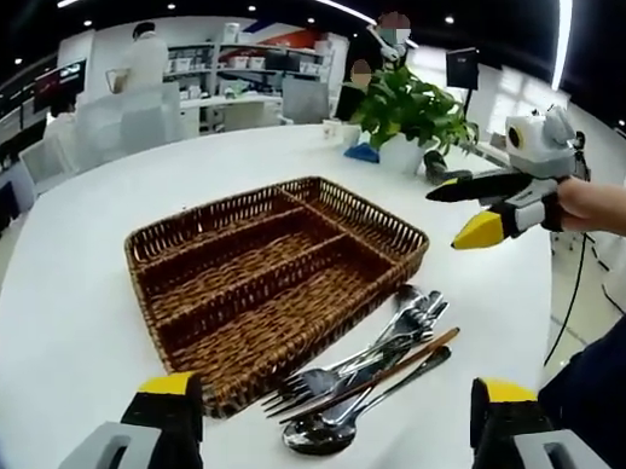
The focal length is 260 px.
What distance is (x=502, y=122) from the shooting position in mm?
3556

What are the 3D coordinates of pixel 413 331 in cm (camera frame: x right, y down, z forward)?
(10.6, 10.3, 24.1)

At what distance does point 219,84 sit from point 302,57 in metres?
1.775

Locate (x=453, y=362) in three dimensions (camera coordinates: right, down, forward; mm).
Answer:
(153, 140, 224)

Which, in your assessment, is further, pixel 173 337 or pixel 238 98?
pixel 238 98

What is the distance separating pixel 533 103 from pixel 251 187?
5389 millimetres

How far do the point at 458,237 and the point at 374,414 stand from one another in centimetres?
16.9

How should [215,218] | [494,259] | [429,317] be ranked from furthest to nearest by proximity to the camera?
1. [494,259]
2. [215,218]
3. [429,317]

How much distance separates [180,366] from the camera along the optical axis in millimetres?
191

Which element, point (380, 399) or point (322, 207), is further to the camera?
point (322, 207)

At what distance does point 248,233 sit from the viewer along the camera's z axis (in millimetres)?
324

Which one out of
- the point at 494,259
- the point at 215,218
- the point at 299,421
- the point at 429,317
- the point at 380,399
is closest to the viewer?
the point at 299,421

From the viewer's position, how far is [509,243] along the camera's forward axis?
0.476 meters

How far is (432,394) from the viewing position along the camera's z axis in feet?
0.632

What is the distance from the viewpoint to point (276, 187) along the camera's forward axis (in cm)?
42.0

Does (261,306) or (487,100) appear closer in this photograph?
(261,306)

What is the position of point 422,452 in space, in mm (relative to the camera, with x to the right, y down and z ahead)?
(88, 185, 142)

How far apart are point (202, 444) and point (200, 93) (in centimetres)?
445.4

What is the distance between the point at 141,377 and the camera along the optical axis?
175 mm

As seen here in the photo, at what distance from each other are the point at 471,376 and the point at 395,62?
5.425 ft

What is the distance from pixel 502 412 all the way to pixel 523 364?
27.7 cm

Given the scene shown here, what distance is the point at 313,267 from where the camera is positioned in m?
0.309

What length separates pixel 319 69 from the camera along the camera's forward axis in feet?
14.657
